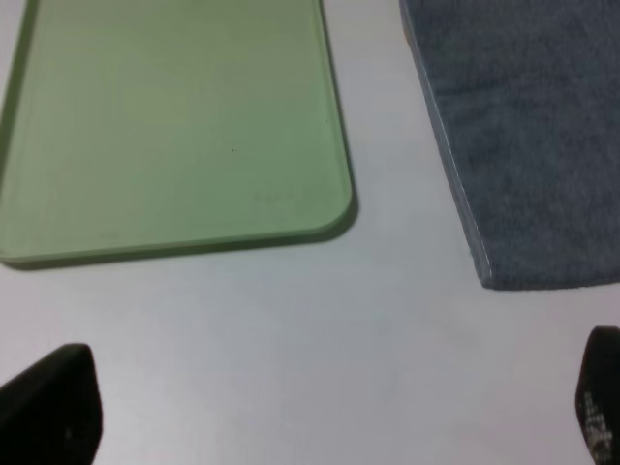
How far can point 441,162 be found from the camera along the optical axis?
17.67 inches

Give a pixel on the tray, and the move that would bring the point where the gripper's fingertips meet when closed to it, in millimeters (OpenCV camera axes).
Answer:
(175, 116), offset (-114, -125, 343)

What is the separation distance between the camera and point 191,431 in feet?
1.12

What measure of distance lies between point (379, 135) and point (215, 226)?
0.15m

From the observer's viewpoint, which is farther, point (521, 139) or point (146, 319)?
point (521, 139)

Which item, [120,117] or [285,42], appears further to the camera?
[285,42]

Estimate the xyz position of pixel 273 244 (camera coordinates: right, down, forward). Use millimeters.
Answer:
(-29, 5, 408)

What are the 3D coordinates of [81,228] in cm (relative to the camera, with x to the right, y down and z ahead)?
(-16.2, -0.6, 41.0)

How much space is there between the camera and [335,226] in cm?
41.7

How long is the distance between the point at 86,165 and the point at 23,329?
13.1 centimetres

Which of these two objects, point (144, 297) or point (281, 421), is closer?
point (281, 421)

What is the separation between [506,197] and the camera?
0.43 meters

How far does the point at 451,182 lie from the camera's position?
1.434ft

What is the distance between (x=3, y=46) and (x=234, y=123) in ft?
0.72

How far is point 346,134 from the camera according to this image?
46.3cm

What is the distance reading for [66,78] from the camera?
487 millimetres

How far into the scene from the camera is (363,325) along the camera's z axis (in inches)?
14.86

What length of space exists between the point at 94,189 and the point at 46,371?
345 mm

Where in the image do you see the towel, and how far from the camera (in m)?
[533,127], 0.454 m
